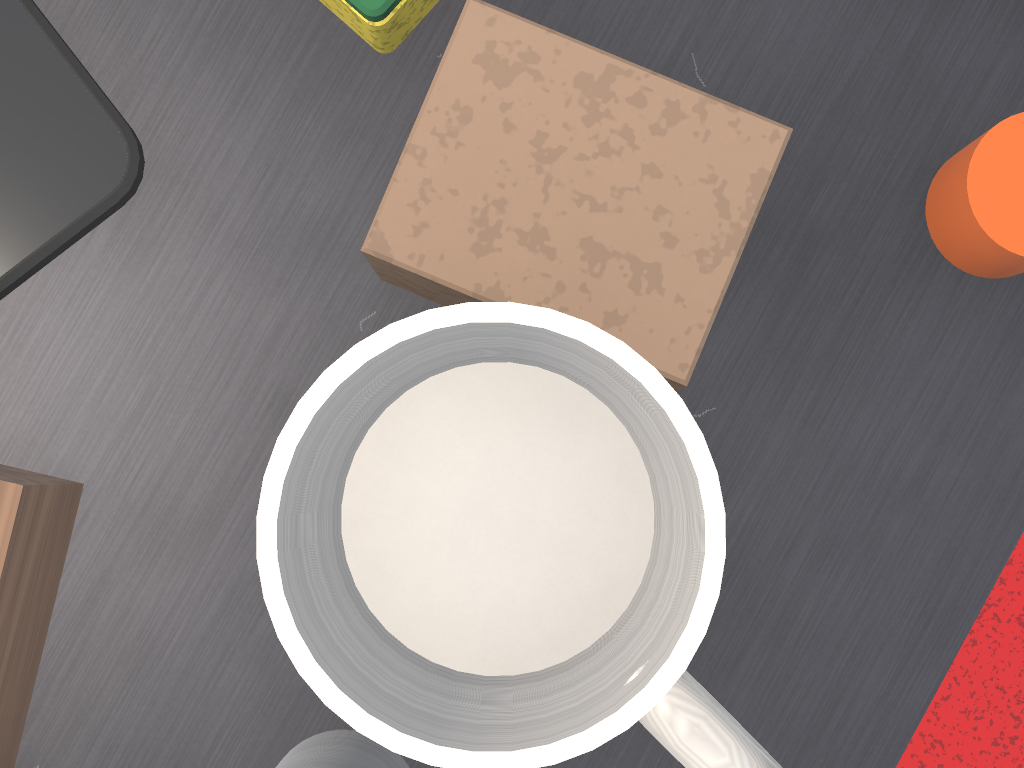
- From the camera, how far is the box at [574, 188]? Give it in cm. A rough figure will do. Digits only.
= 30
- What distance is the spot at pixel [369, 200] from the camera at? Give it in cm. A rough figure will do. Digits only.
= 35
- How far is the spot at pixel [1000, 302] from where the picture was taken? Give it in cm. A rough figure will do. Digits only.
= 35
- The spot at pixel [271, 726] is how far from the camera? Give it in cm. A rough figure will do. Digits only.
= 35
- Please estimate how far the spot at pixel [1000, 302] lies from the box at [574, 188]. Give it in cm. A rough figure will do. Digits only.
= 10
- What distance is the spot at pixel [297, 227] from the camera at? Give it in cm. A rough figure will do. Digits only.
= 35
